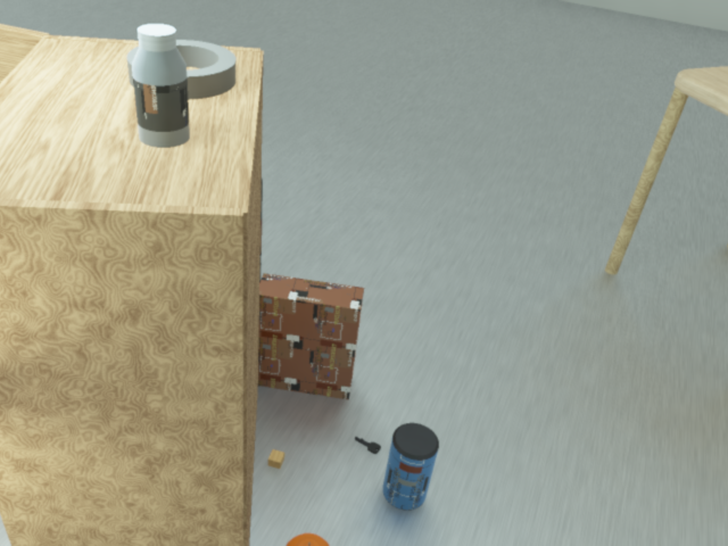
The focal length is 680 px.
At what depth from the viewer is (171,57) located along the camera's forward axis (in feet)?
1.81

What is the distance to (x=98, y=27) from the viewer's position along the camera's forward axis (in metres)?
2.59

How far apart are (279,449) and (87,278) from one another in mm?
602

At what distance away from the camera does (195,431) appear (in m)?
0.65

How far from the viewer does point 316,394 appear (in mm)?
1161

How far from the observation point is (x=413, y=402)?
1175mm

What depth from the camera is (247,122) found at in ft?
2.12

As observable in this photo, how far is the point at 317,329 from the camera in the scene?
1076 mm

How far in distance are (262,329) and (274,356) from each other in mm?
60

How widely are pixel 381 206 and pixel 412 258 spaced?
0.23 metres

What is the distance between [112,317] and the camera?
21.95 inches

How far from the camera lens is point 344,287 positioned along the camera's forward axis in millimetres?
1085

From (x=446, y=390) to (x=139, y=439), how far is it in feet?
2.19

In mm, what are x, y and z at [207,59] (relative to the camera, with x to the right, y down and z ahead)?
(-171, -234, 738)

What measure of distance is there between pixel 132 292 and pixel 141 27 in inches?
8.54

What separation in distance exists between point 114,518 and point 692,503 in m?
0.85

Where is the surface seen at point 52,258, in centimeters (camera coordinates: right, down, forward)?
(-24.2, -1.1, 51.8)

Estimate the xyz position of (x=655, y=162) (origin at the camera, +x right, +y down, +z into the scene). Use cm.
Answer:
(58.8, -22.4, 139.5)

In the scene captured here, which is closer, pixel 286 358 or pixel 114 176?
pixel 114 176
